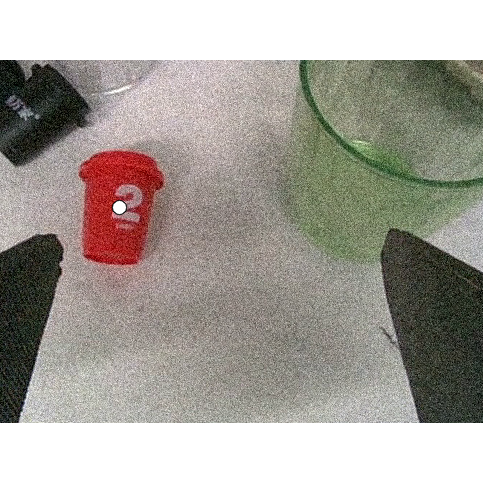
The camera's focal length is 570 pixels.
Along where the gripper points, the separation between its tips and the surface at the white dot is 5.9 cm.
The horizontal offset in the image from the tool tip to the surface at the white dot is 3.6 cm to the left.
